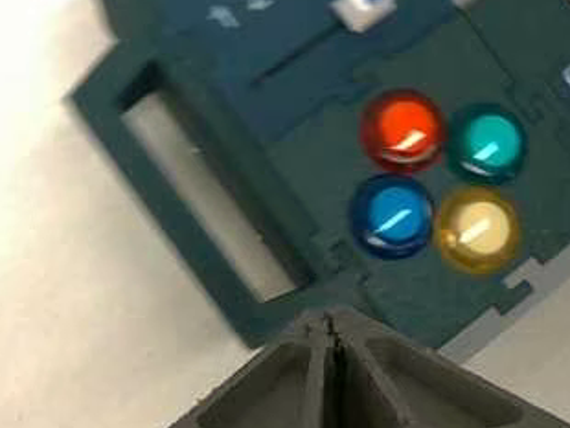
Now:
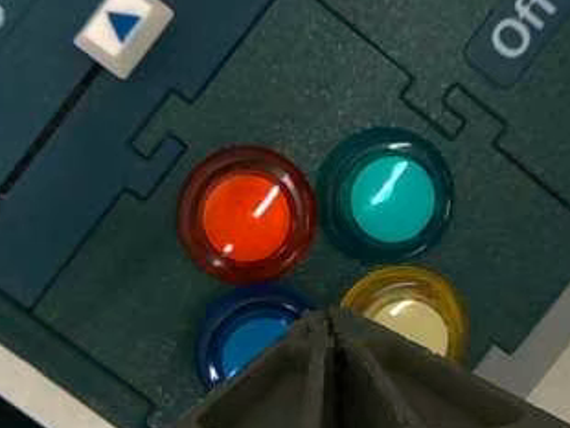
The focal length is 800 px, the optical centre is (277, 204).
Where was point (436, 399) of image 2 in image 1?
on the gripper
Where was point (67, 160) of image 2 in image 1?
[307, 70]
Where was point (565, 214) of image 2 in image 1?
out of view
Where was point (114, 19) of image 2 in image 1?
out of view
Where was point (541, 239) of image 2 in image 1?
out of view
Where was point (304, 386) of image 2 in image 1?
on the gripper
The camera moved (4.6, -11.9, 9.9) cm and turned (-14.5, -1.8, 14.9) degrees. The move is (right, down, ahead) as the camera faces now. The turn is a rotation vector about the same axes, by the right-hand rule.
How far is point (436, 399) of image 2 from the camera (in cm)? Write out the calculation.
Same point in image 1: it moves with the camera, so can't triangulate
Depth ≈ 9.7 cm
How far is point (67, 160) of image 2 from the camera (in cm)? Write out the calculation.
Same point in image 1: (307, 70)
Lens distortion: small
Without the rotation = (307, 70) rotated by (14.5, 1.8, -14.9) degrees = (269, -157)
Disparity in y = -157 − 160 = -317 px
Pixels from centre = -157 − 204 = -361 px
Depth = (focal length × move down − pixels from centre × move ahead) ÷ disparity = (800 × (-11.9) − (-361) × 9.9) ÷ (-317) = (-9520 − (-3573.9)) ÷ (-317) = -5946.1 ÷ (-317) = 18.8 cm
